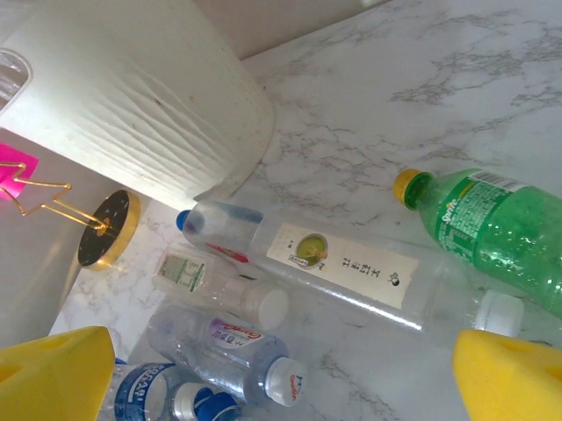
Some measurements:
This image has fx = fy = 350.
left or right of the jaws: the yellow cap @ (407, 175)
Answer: Right, I think.
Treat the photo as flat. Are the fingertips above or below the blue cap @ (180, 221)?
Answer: In the photo, the fingertips are below the blue cap @ (180, 221).
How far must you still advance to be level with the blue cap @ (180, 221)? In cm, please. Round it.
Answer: Roughly 32cm ahead of the tips.
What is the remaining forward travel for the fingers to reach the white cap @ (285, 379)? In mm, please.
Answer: 109mm in the pointing direction.
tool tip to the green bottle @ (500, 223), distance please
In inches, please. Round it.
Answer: Approximately 6in.
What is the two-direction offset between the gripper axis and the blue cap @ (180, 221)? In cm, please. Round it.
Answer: Shift 13cm to the left and 12cm down.
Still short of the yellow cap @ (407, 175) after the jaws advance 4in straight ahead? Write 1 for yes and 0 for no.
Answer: 1
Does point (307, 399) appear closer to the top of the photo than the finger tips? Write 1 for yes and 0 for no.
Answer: 0.
